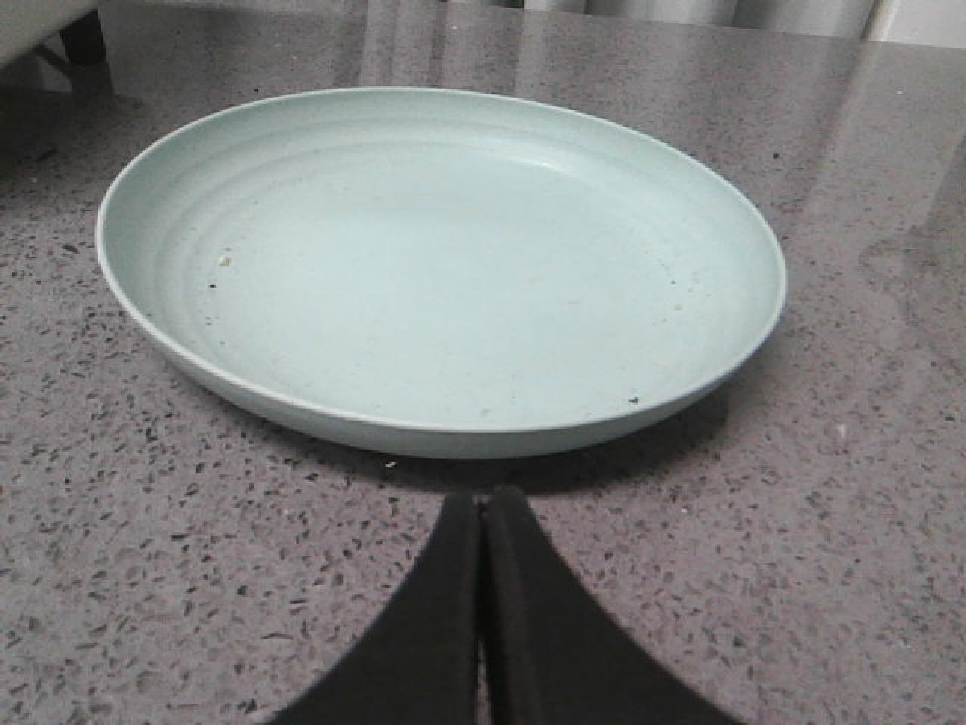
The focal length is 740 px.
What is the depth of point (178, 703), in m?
0.131
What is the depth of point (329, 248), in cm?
24.9
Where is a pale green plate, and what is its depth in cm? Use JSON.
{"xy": [438, 265], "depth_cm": 24.9}
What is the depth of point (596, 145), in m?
0.301
